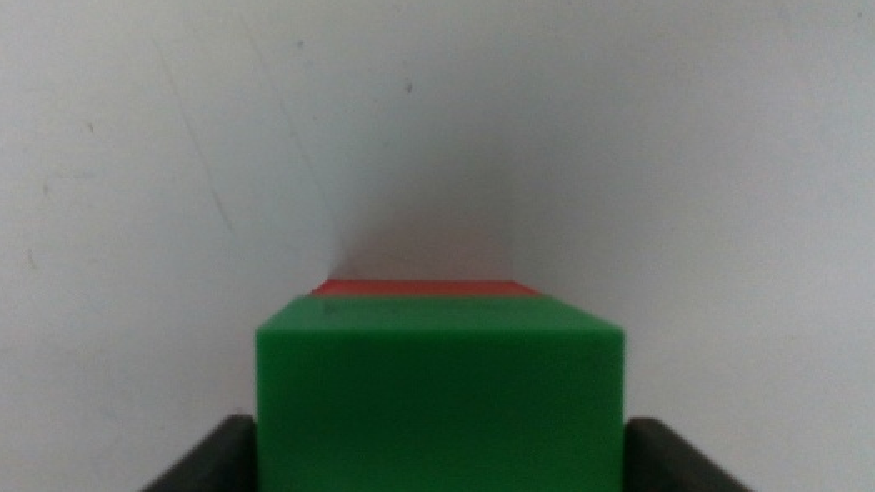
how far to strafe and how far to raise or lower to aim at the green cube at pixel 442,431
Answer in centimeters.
Right 0.1 centimeters, then up 1.6 centimeters

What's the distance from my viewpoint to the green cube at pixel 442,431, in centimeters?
10.4 centimeters

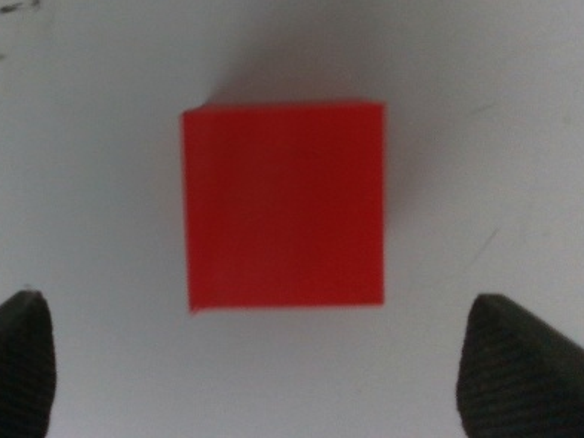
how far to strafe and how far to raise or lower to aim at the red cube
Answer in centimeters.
Right 1.2 centimeters, then up 0.6 centimeters

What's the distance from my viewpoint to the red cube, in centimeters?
16.7 centimeters

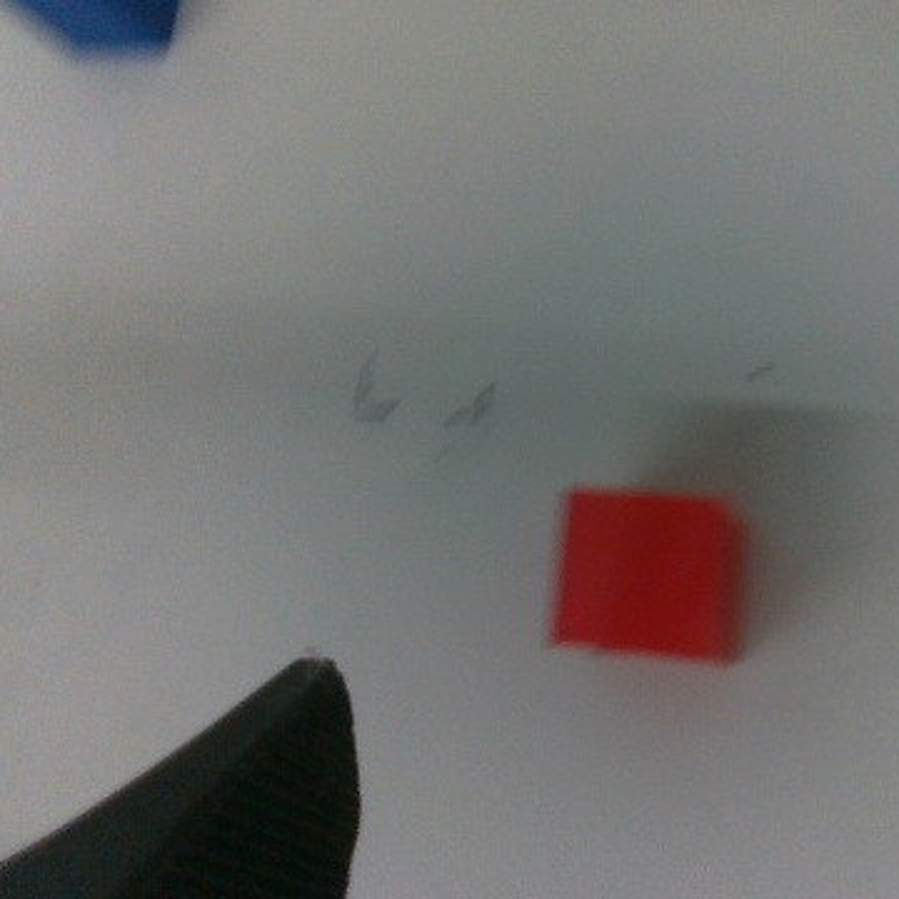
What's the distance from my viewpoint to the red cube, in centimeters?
33.4 centimeters

